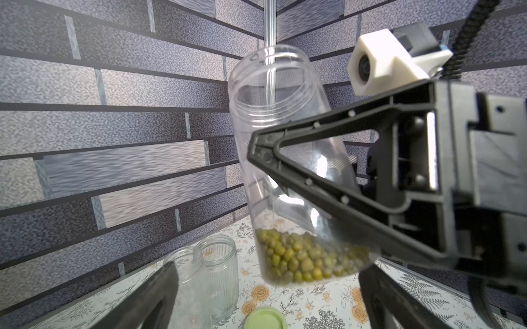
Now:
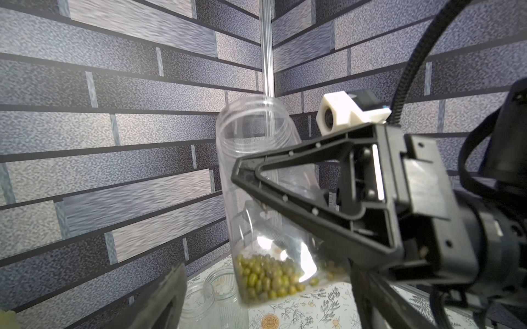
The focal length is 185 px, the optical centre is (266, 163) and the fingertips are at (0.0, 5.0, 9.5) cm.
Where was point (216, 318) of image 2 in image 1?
[205, 284]
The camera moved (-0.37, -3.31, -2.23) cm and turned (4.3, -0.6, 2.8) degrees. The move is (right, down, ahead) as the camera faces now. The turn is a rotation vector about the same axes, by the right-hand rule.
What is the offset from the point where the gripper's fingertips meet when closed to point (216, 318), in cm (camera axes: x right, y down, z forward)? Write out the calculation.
In image 1: (205, 284)
Lens distortion: small, but non-square pixels can throw off triangulation
Depth by eye ≈ 27.1 cm
Right of the camera ≈ -7.3 cm
Down from the camera ≈ 21.3 cm
Offset = (right, down, depth) - fingertips = (-7.3, 21.3, 27.1) - (0.0, 5.0, 9.5) = (-7.3, 16.3, 17.6) cm
Would closing now pinch that exact spot? no
